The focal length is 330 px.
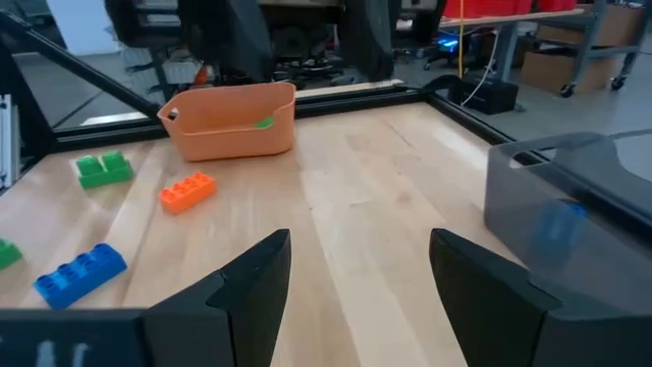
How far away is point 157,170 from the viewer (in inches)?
19.62

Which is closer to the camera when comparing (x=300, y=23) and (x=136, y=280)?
(x=300, y=23)

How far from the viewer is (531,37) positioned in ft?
10.551

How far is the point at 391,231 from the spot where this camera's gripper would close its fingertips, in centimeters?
25.0

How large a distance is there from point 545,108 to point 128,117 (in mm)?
3123

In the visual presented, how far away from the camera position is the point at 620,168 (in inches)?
12.78

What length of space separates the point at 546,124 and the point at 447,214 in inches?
105.31

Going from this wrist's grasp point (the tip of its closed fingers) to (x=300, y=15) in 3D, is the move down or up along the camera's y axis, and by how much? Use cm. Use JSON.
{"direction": "up", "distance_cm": 10.9}

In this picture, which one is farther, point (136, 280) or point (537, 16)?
point (537, 16)

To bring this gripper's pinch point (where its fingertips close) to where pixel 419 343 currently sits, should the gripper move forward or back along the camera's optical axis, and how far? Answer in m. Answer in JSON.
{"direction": "forward", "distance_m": 0.135}

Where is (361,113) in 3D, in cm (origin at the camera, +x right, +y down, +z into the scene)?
(6.5, -14.2, 65.5)

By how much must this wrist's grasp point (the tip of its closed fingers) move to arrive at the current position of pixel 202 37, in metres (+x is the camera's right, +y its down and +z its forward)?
(-0.071, -0.089, 0.048)

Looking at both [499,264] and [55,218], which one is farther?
[55,218]

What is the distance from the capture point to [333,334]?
9.99 inches

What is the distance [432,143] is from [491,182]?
0.698 ft

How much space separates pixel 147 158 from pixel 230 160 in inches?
5.80

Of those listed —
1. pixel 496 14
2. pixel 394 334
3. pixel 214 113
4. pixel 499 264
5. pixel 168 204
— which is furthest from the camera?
pixel 496 14

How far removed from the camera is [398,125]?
588 millimetres

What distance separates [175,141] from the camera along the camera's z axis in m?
0.481

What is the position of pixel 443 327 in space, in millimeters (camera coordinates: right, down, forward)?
(89, 109, 253)

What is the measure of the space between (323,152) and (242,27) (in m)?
0.396

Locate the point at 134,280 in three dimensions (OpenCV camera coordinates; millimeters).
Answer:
(-183, 90, 311)

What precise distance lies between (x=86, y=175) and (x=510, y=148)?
540mm

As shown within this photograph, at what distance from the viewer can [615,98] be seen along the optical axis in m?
2.861

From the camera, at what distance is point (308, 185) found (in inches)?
17.26

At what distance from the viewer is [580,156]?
35.4cm

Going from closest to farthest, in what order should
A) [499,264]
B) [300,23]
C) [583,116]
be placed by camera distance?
[499,264] < [300,23] < [583,116]
